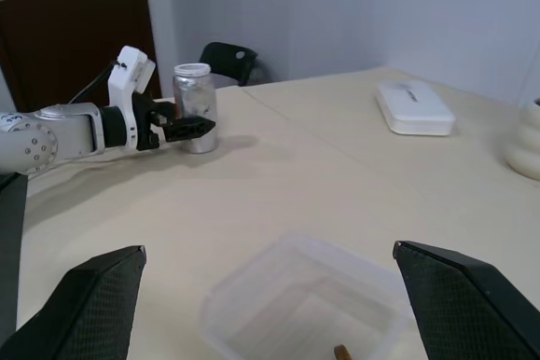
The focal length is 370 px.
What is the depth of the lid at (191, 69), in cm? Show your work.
Physical size ≈ 4.3 cm
Edge pixels: (174, 69), (210, 69)
Apparent size = 210 - 174 = 36 px
Distance from the camera = focal length × physical size / apparent size = 370 × 4.3 / 36 = 44.2 cm
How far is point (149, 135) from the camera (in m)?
0.446
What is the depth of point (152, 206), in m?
0.399
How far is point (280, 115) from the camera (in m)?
0.627
